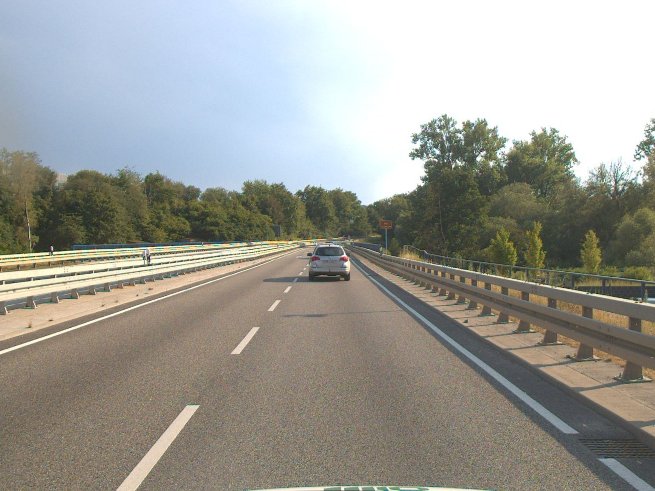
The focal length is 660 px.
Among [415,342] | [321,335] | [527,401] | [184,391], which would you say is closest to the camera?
[527,401]

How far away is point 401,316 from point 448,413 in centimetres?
872

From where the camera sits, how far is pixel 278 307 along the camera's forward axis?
56.3 feet

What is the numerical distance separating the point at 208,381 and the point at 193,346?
2850 mm

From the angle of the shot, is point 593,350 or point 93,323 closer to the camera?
point 593,350

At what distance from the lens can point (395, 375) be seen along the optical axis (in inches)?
322

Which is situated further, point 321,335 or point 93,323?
point 93,323

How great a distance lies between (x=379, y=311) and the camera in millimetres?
16162

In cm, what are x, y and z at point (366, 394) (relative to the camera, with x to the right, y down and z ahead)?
(43, 155, 721)

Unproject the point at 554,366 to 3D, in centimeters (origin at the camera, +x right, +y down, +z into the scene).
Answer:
(293, 149, 848)

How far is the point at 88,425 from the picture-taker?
6.04 m

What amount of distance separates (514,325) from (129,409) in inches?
312

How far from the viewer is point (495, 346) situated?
33.5ft

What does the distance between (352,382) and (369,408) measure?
1.17 metres

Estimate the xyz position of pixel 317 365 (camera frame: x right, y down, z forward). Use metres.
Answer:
(-0.14, 1.55, 8.93)

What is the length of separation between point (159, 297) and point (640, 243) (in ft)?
211

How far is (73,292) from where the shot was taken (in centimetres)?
1669

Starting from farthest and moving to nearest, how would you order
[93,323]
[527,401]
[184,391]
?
[93,323] > [184,391] > [527,401]

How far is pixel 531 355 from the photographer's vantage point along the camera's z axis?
928 centimetres

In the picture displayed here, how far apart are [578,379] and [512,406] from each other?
146cm

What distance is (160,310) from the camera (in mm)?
16505

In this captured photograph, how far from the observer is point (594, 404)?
21.2ft

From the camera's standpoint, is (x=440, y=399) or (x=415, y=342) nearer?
(x=440, y=399)
